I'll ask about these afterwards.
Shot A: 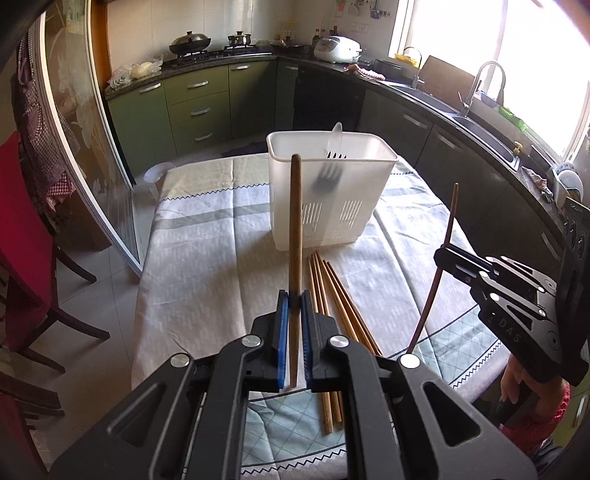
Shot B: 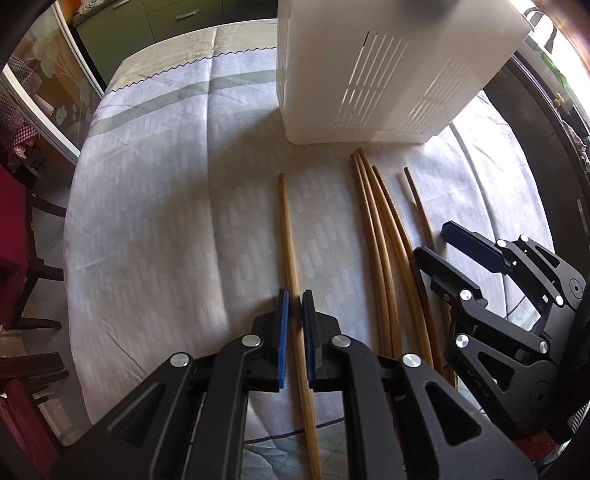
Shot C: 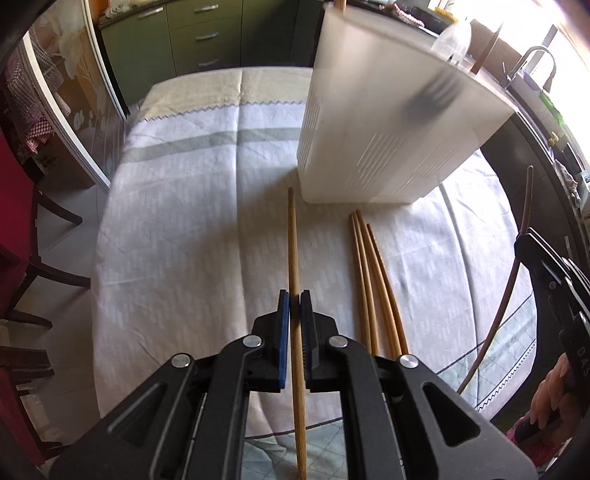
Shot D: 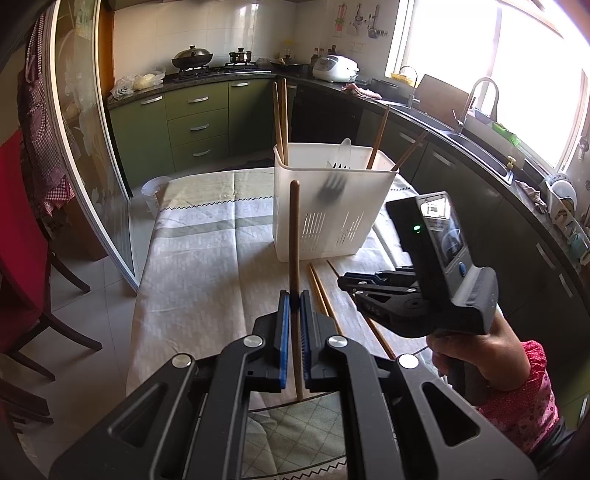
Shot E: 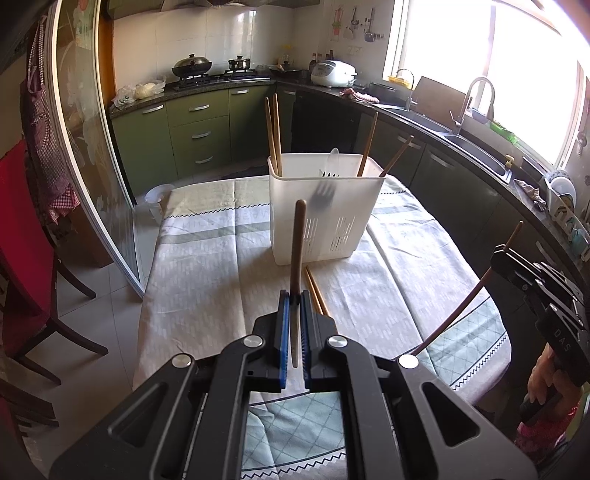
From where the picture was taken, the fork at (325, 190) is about 25.2 cm away.
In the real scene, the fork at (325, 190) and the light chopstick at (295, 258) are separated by 14.4 cm, point to point.
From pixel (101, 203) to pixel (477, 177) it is 157.5 cm.
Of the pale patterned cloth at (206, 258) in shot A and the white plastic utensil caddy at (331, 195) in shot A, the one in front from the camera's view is the white plastic utensil caddy.
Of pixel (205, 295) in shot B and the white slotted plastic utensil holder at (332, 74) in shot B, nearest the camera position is the white slotted plastic utensil holder at (332, 74) in shot B.
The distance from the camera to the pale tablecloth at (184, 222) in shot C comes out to 18.2 cm.
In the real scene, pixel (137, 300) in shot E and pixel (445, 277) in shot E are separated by 130.3 cm, point to point.
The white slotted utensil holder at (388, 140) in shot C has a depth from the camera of 12.4 cm.
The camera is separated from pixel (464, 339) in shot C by 17.7 cm.
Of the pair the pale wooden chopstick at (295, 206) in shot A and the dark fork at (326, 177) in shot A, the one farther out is the dark fork.
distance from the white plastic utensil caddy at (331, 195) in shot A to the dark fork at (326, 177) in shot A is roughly 3.0 cm
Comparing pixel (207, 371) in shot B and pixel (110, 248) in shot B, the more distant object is pixel (110, 248) in shot B.
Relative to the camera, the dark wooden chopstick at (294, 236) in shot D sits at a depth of 13.4 cm.
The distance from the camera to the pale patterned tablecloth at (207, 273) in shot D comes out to 30.3 cm.
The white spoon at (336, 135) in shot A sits 25.0 cm from the camera.
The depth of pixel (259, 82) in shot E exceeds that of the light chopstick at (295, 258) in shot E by 126.7 cm.
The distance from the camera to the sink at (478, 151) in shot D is 83.5 cm.
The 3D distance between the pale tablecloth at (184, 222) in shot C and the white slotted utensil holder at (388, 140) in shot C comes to 17.1 cm.
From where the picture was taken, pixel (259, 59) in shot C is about 127.7 cm away.
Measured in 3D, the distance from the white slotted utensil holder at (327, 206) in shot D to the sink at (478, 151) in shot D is 119.4 cm.
